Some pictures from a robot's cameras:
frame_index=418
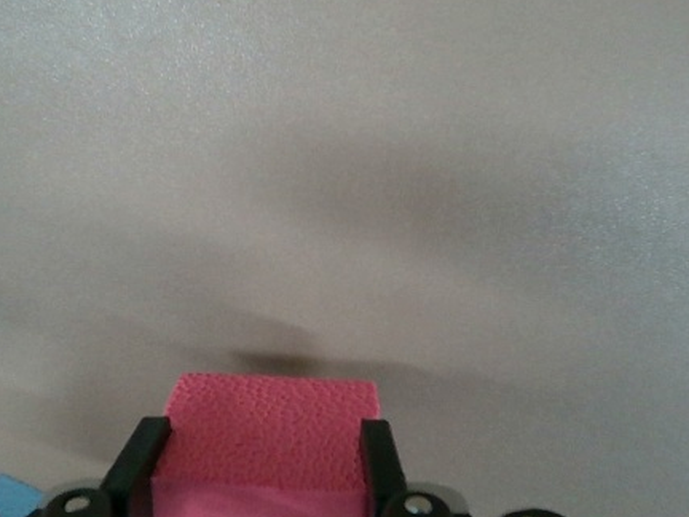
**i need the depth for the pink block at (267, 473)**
The camera's distance to the pink block at (267, 473) comes out to 14.5 cm.

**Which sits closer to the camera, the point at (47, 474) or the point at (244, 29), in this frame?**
Of the point at (47, 474) and the point at (244, 29), the camera is closer to the point at (244, 29).

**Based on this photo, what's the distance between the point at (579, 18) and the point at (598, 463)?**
In the real scene, the point at (579, 18) and the point at (598, 463) are separated by 15.7 cm, point to point.

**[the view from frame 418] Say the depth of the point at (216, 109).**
Along the camera's viewing axis, the point at (216, 109) is 20.4 cm out.

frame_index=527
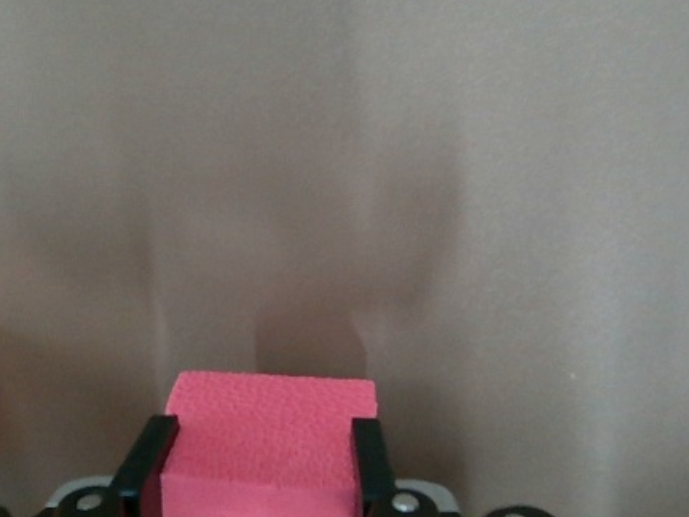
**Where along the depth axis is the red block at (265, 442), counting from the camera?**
Seen from the camera, the red block at (265, 442) lies at a depth of 15.2 cm.

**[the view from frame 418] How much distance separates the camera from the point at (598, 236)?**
The distance from the camera to the point at (598, 236) is 21.5 cm.

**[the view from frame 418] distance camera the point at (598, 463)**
In camera coordinates, the point at (598, 463) has a depth of 23.5 cm.

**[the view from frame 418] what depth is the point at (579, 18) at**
The photo places the point at (579, 18) at a depth of 19.9 cm.

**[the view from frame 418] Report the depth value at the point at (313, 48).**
The camera sees the point at (313, 48) at a depth of 20.0 cm.

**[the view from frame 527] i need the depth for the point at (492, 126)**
Looking through the camera, the point at (492, 126) is about 18.5 cm away.

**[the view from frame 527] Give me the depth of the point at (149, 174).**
The depth at the point at (149, 174) is 19.4 cm.

